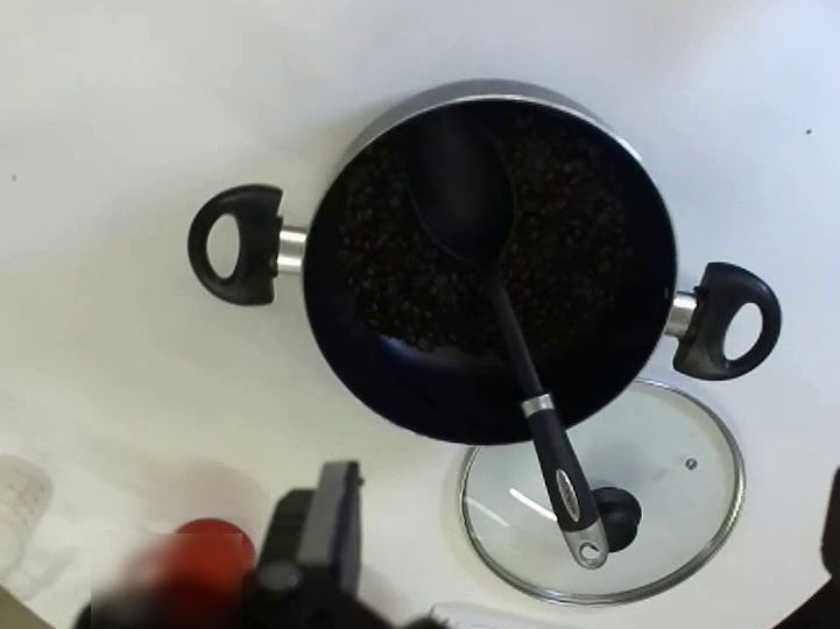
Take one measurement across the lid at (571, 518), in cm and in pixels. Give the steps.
Physical span ≈ 24.8 cm
Edges: (478, 556), (740, 451)
Apparent span = √((740 - 478)² + (556 - 451)²) = 282 px
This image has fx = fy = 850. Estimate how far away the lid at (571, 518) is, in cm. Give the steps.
Depth = focal length · physical span / apparent span = 850 · 24.8 / 282 = 74.8 cm
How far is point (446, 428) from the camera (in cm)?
64.3
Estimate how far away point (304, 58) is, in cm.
58.8
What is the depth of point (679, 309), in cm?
57.4
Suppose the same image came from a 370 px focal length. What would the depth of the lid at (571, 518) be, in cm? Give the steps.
Depth = focal length · physical span / apparent span = 370 · 24.8 / 282 = 32.5 cm
